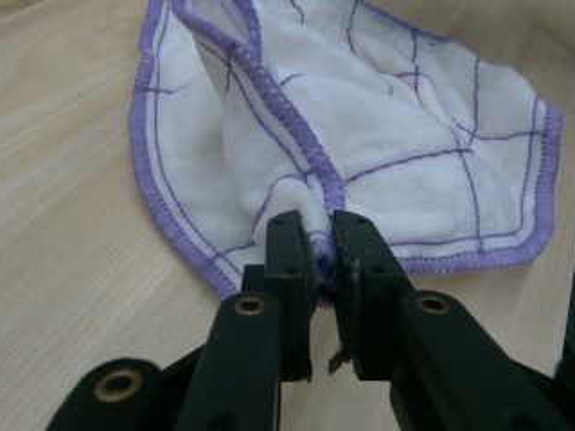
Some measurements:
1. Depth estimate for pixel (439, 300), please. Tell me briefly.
Around 7.1 cm.
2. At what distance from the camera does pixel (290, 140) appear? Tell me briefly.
About 12.6 cm from the camera.
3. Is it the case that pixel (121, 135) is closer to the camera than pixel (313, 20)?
yep
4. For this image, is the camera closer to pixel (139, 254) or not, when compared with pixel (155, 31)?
yep
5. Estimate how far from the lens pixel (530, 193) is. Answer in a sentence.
That's 18.1 cm.
